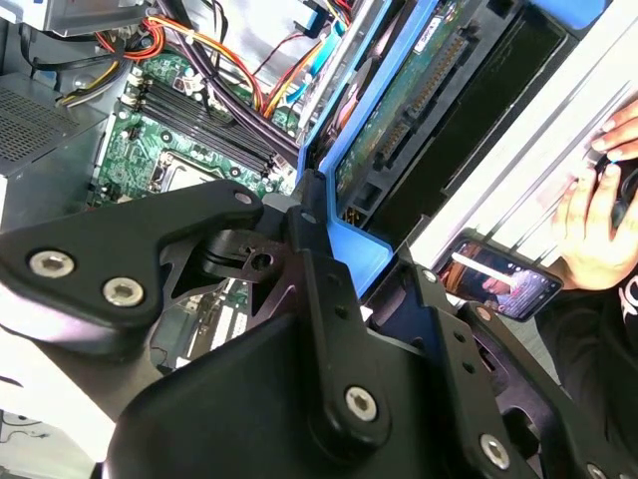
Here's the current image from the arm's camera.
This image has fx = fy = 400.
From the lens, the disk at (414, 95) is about 0.12 metres away.
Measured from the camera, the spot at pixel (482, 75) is 0.11 metres away.
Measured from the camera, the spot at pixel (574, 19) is 0.10 metres away.
